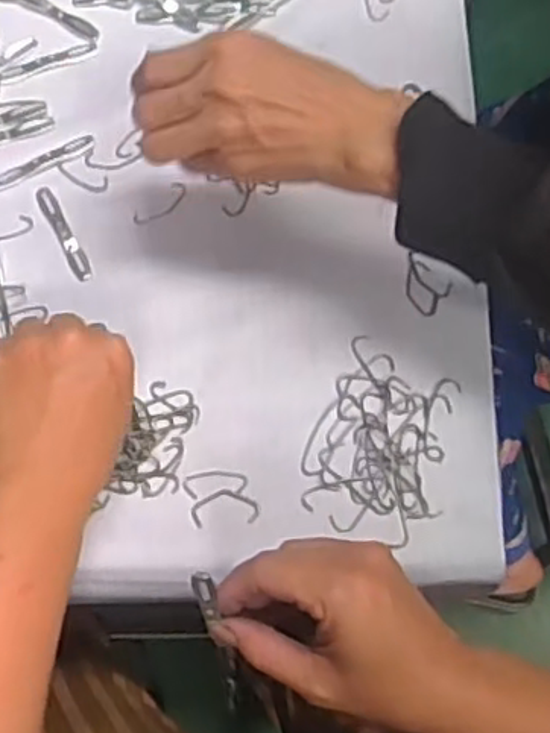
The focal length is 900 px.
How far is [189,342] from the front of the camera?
1.779 feet

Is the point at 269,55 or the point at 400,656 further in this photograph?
the point at 269,55

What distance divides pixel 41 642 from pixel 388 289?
0.291 meters

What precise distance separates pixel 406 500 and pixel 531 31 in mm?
1327

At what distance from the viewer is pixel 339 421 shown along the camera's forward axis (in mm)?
524

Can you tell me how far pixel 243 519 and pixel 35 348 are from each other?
151 millimetres

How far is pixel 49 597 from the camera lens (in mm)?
403

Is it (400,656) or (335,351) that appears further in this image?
(335,351)

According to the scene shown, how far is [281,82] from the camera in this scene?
45.3cm

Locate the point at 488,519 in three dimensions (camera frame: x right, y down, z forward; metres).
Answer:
(0.118, 0.086, 0.500)

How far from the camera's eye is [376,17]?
62.9 cm

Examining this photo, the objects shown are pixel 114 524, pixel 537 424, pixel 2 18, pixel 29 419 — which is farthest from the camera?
pixel 537 424

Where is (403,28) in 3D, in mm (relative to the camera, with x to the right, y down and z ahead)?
(86, -226, 623)

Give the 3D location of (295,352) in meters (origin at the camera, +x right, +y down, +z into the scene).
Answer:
(0.012, -0.007, 0.541)

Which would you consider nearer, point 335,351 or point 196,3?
point 335,351

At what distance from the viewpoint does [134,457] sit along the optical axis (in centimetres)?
51.4

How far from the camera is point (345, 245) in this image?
0.566 m

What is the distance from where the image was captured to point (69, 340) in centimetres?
44.7

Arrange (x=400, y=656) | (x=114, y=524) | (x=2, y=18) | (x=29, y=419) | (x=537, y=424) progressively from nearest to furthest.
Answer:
(x=400, y=656)
(x=29, y=419)
(x=114, y=524)
(x=2, y=18)
(x=537, y=424)

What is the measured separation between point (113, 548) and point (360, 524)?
139 mm

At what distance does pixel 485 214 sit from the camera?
0.440 meters

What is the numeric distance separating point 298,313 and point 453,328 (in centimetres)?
9.3

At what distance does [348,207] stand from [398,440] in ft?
0.508
